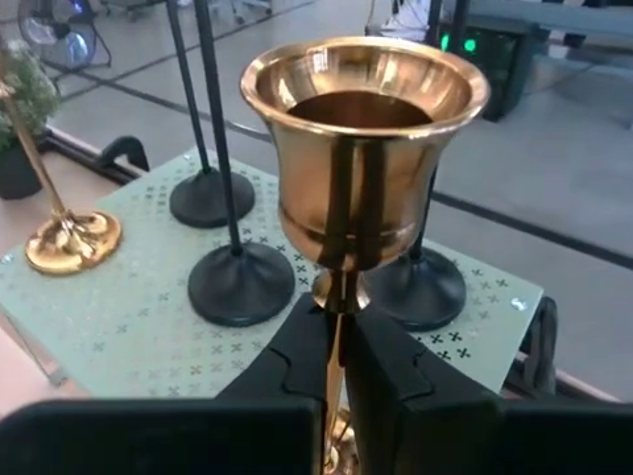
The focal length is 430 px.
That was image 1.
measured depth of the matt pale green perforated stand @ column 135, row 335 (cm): 24
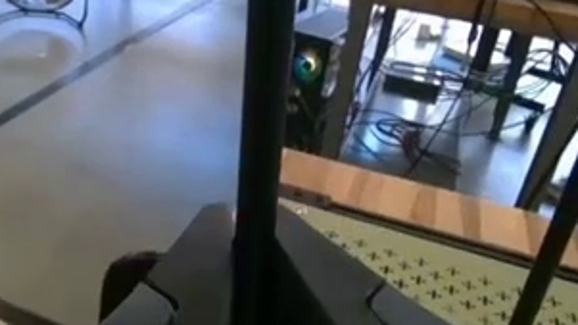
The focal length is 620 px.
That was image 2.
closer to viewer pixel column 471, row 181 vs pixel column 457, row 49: pixel column 471, row 181
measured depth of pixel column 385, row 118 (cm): 274
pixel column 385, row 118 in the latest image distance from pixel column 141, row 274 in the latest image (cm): 237
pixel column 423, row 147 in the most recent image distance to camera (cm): 259
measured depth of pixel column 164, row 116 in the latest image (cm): 263
